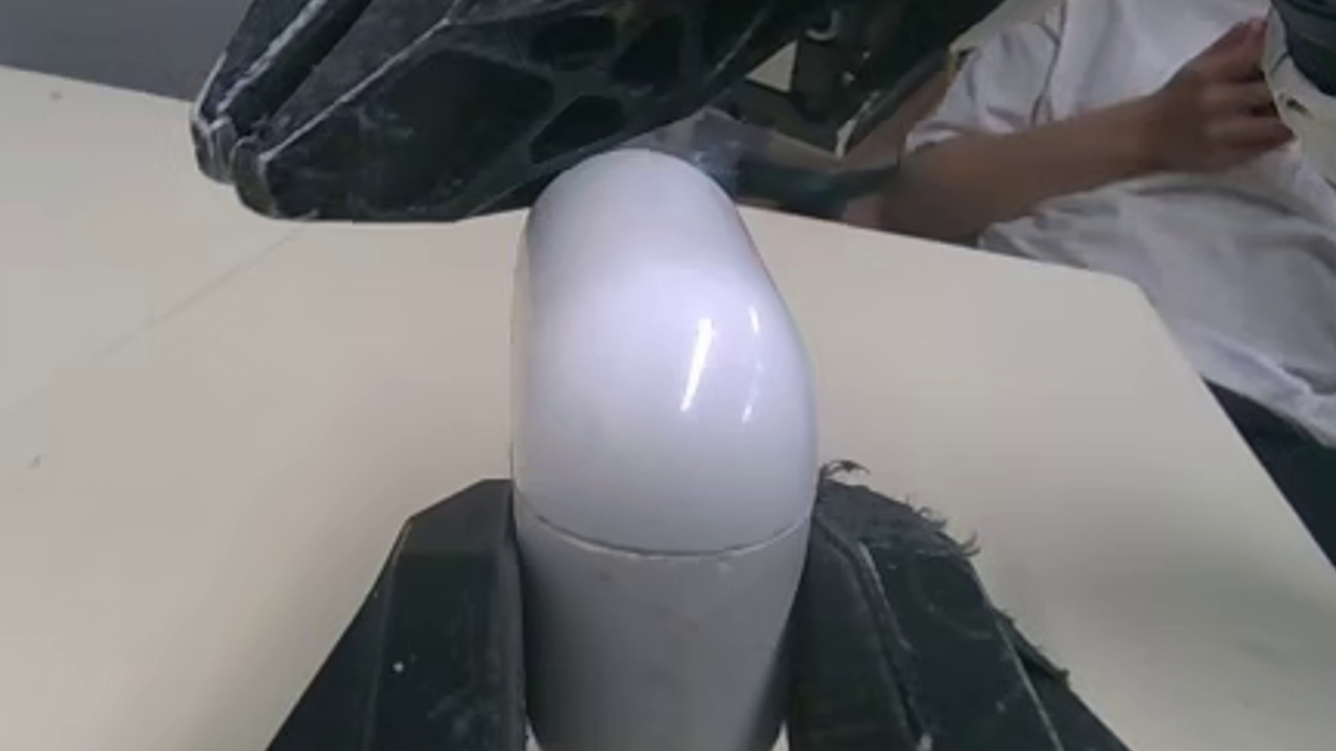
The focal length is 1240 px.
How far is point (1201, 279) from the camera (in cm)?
94.6
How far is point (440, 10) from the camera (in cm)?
8.8
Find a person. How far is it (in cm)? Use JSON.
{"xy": [1105, 140], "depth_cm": 93.6}
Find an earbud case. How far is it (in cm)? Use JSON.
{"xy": [650, 384], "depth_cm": 7.6}
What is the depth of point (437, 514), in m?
0.084
